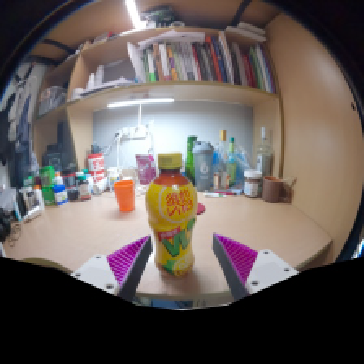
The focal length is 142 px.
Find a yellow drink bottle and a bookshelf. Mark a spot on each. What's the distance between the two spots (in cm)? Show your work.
Yellow drink bottle: pixel (172, 220), depth ≈ 16.0 cm
Bookshelf: pixel (195, 62), depth ≈ 44.3 cm
Gap in the image plane ≈ 55.9 cm
Depth gap = 44.3 − 16.0 = 28.3 cm
Straight-line distance = √(gap in the image plane² + depth gap²) = √(55.9² + 28.3²) = 62.7 cm
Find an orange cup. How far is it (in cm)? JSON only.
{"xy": [124, 194], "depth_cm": 43.0}
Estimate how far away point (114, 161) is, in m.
0.868
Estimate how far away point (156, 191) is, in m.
0.162
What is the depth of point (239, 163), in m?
0.667
